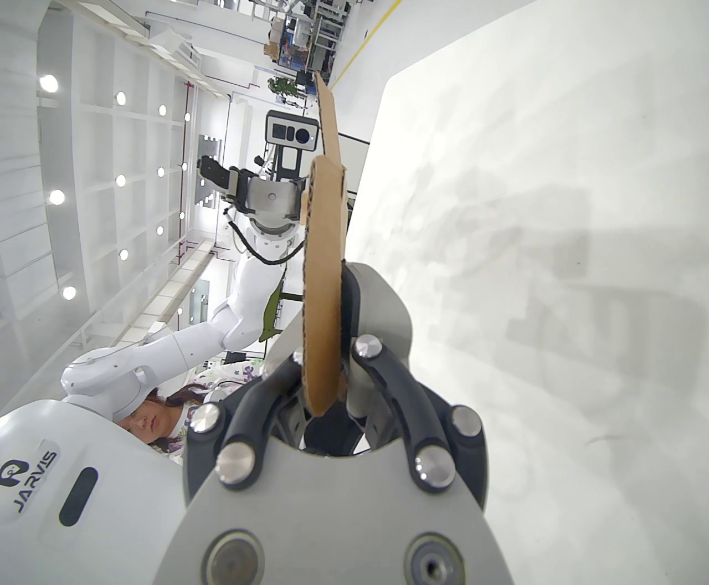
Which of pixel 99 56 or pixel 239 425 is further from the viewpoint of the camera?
pixel 99 56

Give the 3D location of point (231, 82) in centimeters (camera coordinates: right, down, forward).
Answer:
(-255.7, -411.0, 541.5)

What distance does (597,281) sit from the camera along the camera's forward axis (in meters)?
0.165

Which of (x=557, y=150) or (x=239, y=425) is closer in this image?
(x=239, y=425)

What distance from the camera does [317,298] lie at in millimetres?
92

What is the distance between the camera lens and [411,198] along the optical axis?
0.422 m

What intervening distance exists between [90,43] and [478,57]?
241.78 inches

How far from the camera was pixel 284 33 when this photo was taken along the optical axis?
13.187ft

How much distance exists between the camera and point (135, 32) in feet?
12.263

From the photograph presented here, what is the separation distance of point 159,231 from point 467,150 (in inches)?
277.43

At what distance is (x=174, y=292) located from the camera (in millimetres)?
5518

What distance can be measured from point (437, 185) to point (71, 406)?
2.069 feet

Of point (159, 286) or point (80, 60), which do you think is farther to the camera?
point (159, 286)

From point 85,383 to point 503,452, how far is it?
2.074 ft

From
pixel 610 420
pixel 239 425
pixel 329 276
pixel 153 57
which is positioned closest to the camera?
pixel 239 425

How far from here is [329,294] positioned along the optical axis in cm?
9.6

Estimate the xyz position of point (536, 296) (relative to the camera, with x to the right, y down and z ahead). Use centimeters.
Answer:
(14.7, 1.6, 20.6)

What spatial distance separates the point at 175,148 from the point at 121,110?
4.789ft

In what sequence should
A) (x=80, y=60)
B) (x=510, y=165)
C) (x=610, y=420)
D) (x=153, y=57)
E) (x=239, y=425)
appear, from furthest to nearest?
1. (x=153, y=57)
2. (x=80, y=60)
3. (x=510, y=165)
4. (x=610, y=420)
5. (x=239, y=425)

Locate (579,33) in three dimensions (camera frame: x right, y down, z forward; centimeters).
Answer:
(18.1, -19.2, 18.6)

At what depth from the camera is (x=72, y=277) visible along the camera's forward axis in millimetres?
3913

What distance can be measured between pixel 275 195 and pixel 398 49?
254.8 centimetres

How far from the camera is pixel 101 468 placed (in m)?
0.309
